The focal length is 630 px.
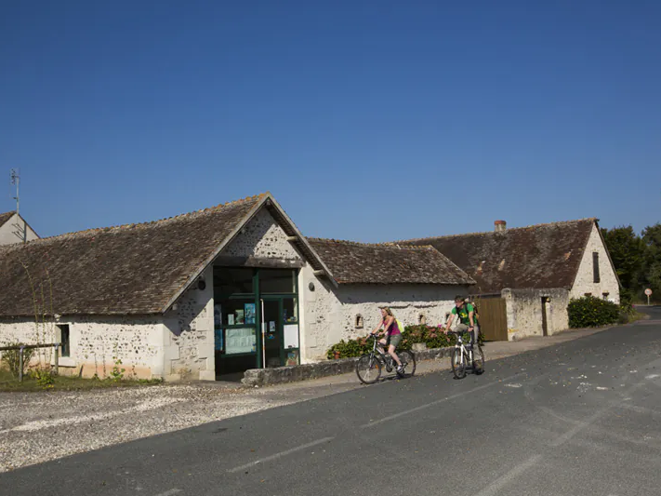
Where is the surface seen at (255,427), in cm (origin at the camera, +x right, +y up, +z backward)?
(-109, -259, -907)

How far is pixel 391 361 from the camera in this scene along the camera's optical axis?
1484 cm

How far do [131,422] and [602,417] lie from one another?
7.11 meters

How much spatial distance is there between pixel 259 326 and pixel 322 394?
511 centimetres

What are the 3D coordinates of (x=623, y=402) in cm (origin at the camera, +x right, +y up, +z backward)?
(475, -251, -1035)

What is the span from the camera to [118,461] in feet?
23.9

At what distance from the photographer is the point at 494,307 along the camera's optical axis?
91.3 ft

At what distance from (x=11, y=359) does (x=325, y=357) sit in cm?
894

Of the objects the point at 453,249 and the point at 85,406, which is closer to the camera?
the point at 85,406

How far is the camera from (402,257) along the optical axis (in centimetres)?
2505

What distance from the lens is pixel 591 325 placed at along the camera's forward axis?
3328cm

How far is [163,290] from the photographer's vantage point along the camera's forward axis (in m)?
14.9

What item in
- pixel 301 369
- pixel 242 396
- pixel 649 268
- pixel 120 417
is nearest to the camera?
pixel 120 417

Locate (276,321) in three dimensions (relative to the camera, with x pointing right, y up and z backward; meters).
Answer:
(-1.55, -2.11, -18.05)

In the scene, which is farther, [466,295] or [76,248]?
[466,295]

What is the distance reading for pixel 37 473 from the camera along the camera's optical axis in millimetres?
6874

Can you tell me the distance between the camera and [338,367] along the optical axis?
16414mm

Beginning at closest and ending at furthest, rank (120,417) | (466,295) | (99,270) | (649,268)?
1. (120,417)
2. (99,270)
3. (466,295)
4. (649,268)

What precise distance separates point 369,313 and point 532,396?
10.5 metres

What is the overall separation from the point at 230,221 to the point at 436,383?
7.01 metres

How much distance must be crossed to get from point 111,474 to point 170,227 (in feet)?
41.7

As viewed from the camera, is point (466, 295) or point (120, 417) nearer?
point (120, 417)

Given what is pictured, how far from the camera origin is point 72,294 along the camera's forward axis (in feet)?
57.1
